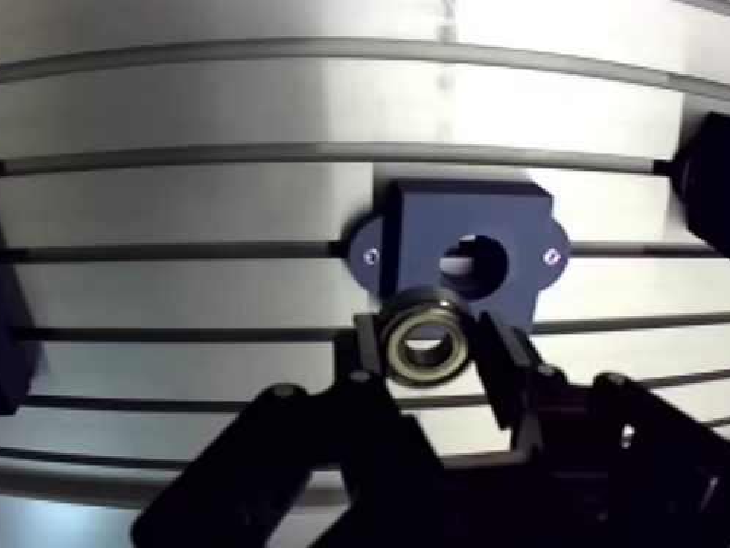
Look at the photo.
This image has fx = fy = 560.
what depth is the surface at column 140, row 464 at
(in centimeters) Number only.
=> 33.5
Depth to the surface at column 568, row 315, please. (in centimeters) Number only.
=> 31.5
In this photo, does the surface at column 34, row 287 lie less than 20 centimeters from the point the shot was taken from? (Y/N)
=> N
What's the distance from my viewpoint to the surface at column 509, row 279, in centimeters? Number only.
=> 27.0
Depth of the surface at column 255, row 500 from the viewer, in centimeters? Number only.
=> 10.4
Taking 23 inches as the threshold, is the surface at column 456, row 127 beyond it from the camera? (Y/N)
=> N
